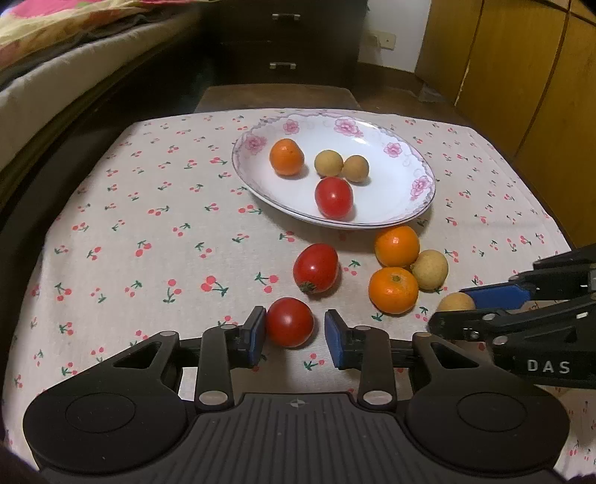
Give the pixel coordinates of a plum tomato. [316, 269]
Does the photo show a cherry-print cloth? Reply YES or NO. YES
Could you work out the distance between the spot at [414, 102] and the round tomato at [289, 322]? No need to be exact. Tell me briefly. 1431 mm
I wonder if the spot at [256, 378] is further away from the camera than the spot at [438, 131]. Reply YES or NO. NO
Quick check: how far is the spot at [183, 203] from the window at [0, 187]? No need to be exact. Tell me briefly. The camera can't see the window from here.
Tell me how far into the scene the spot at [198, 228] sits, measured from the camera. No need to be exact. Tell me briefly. About 213 mm.
